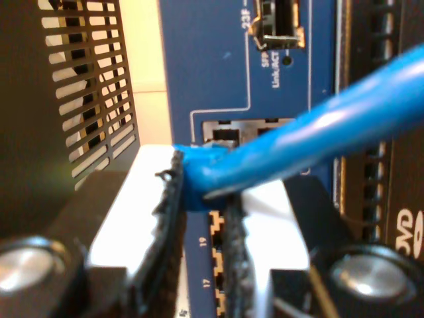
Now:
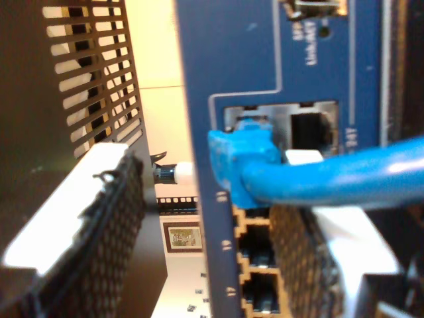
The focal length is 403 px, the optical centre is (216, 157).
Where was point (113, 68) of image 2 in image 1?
[108, 75]
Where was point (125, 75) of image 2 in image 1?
[120, 81]
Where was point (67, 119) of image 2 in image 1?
[62, 125]
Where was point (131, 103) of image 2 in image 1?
[125, 109]
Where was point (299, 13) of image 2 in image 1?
[266, 45]
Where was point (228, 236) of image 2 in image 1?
[205, 233]
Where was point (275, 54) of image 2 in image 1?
[245, 78]
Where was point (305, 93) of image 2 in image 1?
[271, 110]
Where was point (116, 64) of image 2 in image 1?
[111, 71]
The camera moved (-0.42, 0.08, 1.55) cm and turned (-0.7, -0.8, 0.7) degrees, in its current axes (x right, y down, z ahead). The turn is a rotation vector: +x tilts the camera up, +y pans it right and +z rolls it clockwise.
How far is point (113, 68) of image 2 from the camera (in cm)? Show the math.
In image 1: (108, 75)
Lens distortion: small
Corrected for the turn = (108, 75) rotated by (0.7, 0.8, -0.7) degrees = (113, 71)
Disparity in y = 71 − 68 = 3 px, too small to triangulate
Estimated depth ≈ 43.8 cm
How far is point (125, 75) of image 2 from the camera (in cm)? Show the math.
In image 1: (120, 81)
Lens distortion: small
Corrected for the turn = (120, 81) rotated by (0.7, 0.8, -0.7) degrees = (125, 77)
Disparity in y = 77 − 75 = 2 px, too small to triangulate
Estimated depth ≈ 47.1 cm
